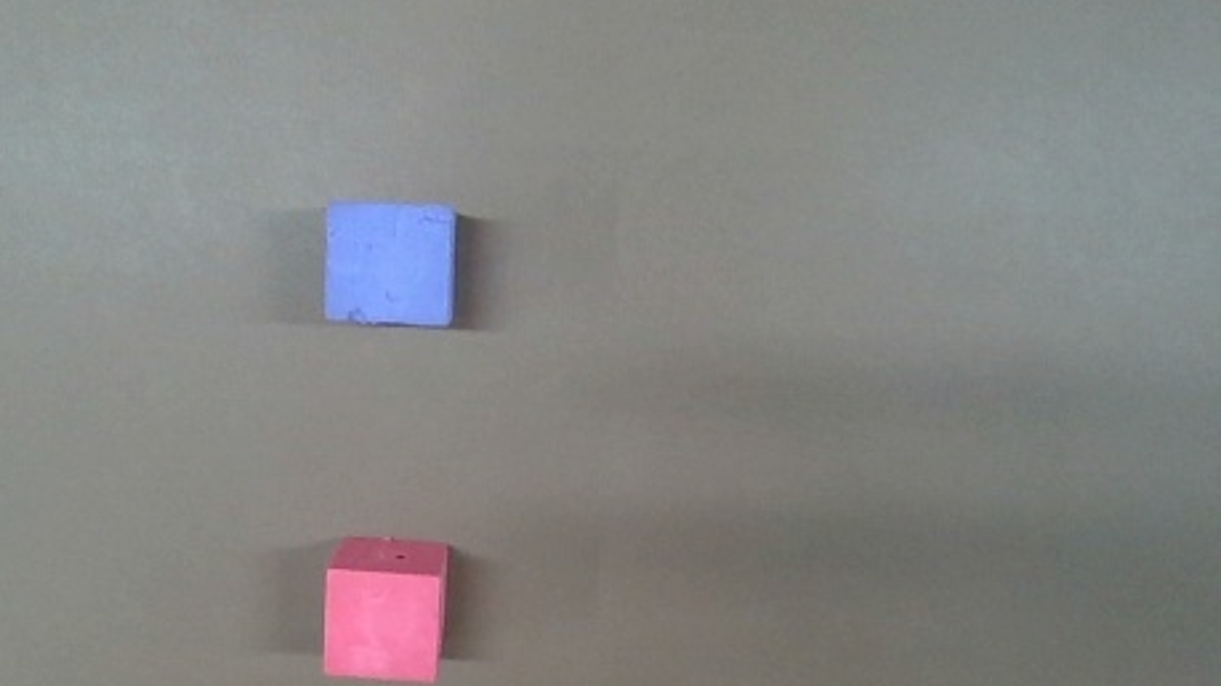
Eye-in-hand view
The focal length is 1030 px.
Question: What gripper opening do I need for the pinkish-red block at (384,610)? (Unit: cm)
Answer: I'd estimate 6.4 cm.

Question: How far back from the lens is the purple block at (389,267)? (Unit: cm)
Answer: Its depth is about 51.1 cm.

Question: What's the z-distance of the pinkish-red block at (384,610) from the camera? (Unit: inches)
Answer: Maybe 21.2 in.

